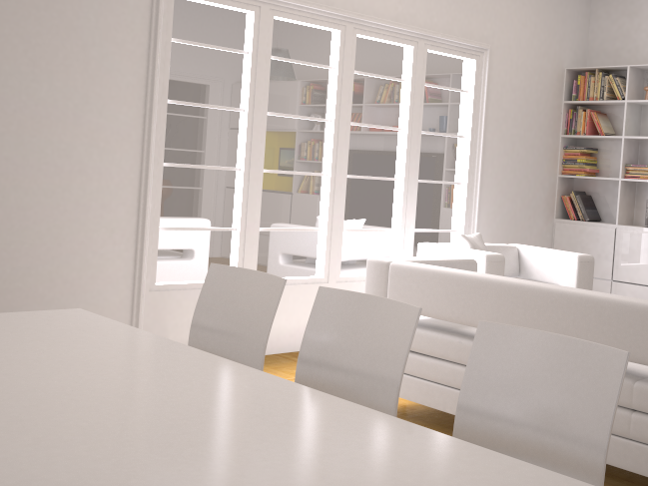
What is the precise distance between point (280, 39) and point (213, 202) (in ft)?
4.12

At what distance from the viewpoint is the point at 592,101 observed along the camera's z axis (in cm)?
822

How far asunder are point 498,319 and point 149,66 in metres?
2.66

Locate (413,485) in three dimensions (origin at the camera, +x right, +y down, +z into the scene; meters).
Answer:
(0.18, 0.48, 1.77)

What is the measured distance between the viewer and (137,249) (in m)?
5.53

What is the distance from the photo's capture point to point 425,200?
736 cm

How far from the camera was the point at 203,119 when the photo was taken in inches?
229

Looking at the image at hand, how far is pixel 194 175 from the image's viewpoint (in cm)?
582

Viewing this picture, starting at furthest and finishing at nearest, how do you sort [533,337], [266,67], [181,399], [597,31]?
[597,31], [266,67], [533,337], [181,399]

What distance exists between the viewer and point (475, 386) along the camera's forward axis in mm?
2522

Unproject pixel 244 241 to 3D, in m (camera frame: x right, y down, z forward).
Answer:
(-0.55, -0.02, 6.09)

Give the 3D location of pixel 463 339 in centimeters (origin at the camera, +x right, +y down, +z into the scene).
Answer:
(71, 49, 455)

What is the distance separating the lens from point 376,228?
23.0ft

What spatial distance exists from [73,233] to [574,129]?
5.16 metres

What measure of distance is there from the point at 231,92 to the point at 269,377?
12.0 ft

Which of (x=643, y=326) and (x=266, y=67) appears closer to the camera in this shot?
(x=643, y=326)

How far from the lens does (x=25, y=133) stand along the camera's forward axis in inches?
196

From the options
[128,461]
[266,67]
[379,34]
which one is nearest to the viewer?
[128,461]

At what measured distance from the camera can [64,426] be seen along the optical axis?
2003mm

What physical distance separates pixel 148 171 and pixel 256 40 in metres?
1.22

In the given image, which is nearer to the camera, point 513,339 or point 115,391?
point 115,391

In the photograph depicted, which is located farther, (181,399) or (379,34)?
(379,34)

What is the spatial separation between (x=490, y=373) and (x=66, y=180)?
340 cm
